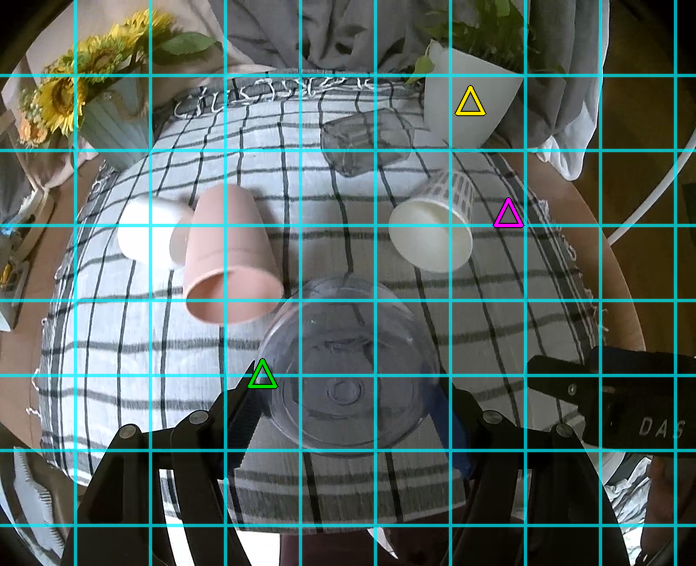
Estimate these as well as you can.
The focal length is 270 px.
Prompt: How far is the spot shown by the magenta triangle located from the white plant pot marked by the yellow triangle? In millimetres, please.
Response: The actual distance between the spot shown by the magenta triangle and the white plant pot marked by the yellow triangle is close to 160 millimetres.

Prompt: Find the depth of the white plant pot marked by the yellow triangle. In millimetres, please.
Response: The depth of the white plant pot marked by the yellow triangle is 254 millimetres.

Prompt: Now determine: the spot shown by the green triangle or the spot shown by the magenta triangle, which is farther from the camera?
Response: Between the spot shown by the green triangle and the spot shown by the magenta triangle, the more distant from the lens is the spot shown by the magenta triangle.

